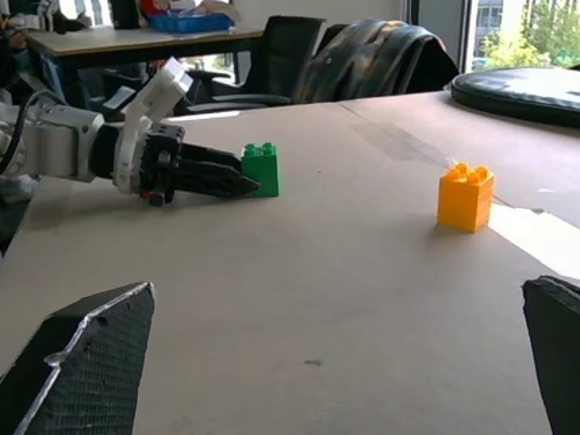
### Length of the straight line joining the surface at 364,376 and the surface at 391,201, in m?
0.219

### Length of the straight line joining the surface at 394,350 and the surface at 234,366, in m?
0.082

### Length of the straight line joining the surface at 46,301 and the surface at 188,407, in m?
0.148

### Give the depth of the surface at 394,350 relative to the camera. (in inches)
10.8

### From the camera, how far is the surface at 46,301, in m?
0.340

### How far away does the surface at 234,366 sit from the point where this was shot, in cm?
27.0

